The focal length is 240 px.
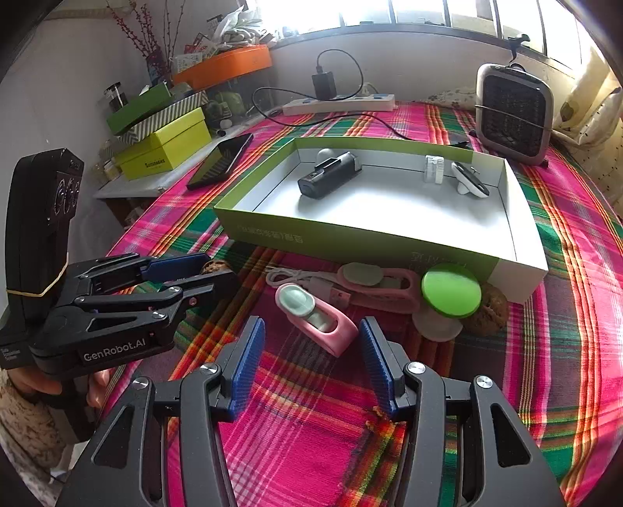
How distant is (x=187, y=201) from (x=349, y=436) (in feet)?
1.05

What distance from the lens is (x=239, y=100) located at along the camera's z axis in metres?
0.51

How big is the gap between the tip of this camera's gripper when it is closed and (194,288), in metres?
0.07

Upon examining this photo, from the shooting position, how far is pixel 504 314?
9.2 centimetres

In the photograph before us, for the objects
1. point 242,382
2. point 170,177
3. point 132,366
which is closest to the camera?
point 242,382

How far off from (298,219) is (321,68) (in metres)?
0.48

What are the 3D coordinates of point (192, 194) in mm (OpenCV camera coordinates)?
(-165, -94, 301)

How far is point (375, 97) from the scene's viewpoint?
1.284 feet

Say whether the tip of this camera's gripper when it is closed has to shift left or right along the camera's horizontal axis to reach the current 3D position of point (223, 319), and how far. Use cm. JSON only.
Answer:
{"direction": "left", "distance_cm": 6.0}

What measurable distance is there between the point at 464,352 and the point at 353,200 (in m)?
0.15

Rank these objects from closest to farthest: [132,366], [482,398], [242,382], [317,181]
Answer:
[482,398]
[242,382]
[132,366]
[317,181]

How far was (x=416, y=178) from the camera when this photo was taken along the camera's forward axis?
211 millimetres

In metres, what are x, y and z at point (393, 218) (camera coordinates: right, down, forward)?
(0.067, -0.034, 0.181)

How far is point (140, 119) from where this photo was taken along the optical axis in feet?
1.08

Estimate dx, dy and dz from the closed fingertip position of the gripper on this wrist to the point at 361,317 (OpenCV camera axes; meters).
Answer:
(0.029, -0.004, 0.006)

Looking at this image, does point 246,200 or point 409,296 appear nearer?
point 409,296

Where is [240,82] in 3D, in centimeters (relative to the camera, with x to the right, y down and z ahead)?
(-17.9, -46.5, 47.5)

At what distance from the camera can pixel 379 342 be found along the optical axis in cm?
9.3

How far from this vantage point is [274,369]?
12.4 cm

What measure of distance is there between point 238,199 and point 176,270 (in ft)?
0.27

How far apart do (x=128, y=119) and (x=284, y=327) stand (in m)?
0.48

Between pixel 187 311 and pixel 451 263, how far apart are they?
181 mm

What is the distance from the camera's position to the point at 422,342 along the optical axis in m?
0.12

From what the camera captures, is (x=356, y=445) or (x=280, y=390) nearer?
(x=356, y=445)

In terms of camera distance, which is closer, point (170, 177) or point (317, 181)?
point (317, 181)

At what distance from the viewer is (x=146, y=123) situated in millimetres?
340

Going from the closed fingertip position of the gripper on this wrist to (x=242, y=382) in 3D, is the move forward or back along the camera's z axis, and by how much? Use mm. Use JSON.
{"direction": "back", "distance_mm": 51}
